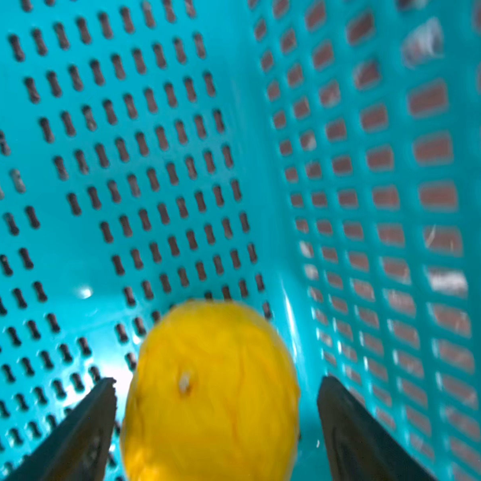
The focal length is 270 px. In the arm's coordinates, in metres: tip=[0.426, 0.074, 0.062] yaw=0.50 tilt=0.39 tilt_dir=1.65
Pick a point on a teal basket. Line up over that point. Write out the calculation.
Teal basket: pixel (160, 161)
Spot straight below the gripper: (203, 333)
Offset right in the image ≈ -0.021 m
Offset up in the image ≈ 0.079 m
Image right, in the arm's axes = (cos(yaw), sin(yaw)) = (cos(0.50), sin(0.50)) = (0.878, 0.479)
Image up, in the arm's axes = (-sin(yaw), cos(yaw)) = (-0.479, 0.878)
Move = offset right · image right + offset up · image up = -0.021 · (0.878, 0.479) + 0.079 · (-0.479, 0.878) = (-0.056, 0.059) m
New position = tip + move = (0.426, 0.074) + (-0.056, 0.059) = (0.370, 0.133) m
Distance to move = √((-0.056)² + 0.059²) = 0.081 m
Already lined up (within 0.02 m)? 0.081 ≥ 0.02, so no
